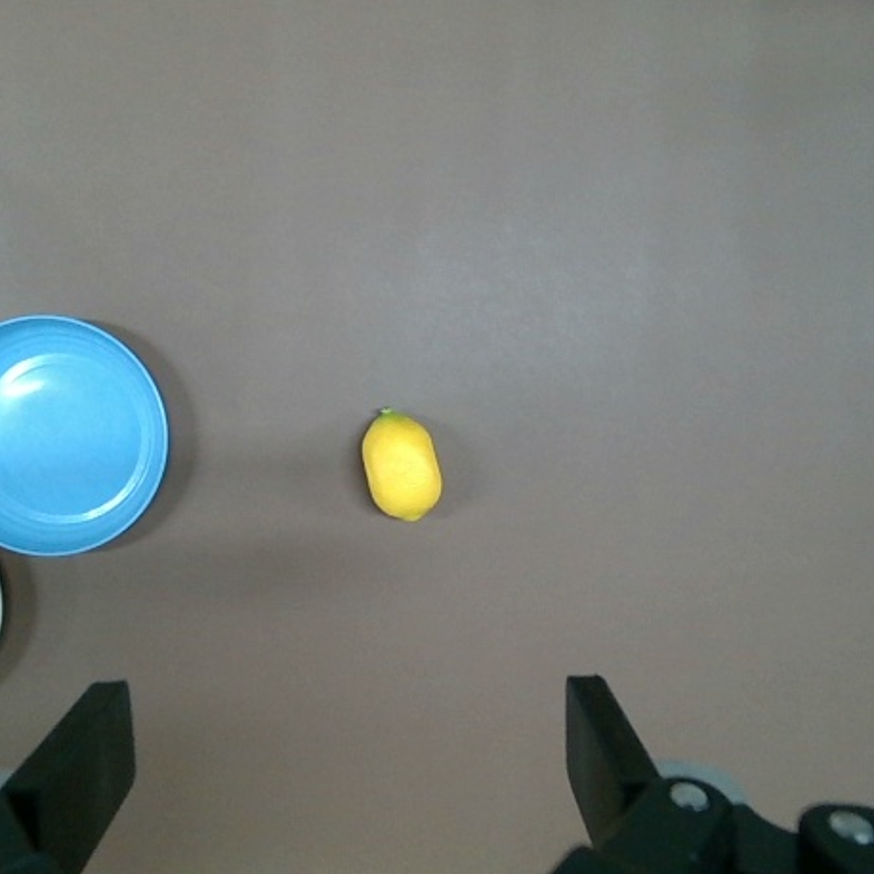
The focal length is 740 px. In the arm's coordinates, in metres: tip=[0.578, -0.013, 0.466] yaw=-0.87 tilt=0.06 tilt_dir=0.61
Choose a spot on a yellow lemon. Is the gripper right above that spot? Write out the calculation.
Yellow lemon: at (397, 445)
Where the gripper would land: (377, 464)
Error right in the image ≈ 0.016 m
Error up in the image ≈ 0.015 m
Image right, in the arm's axes = (cos(yaw), sin(yaw)) = (cos(-0.87), sin(-0.87)) = (0.645, -0.764)
Image up, in the arm's axes = (-sin(yaw), cos(yaw)) = (0.764, 0.645)
Move = error right · image right + error up · image up = 0.016 · (0.645, -0.764) + 0.015 · (0.764, 0.645) = (0.022, -0.003) m
Goal = tip + move = (0.578, -0.013) + (0.022, -0.003) = (0.600, -0.016) m
Length of the move = √(0.022² + (-0.003)²) = 0.022 m
Lined up (within 0.02 m)? 0.022 ≥ 0.02, so no
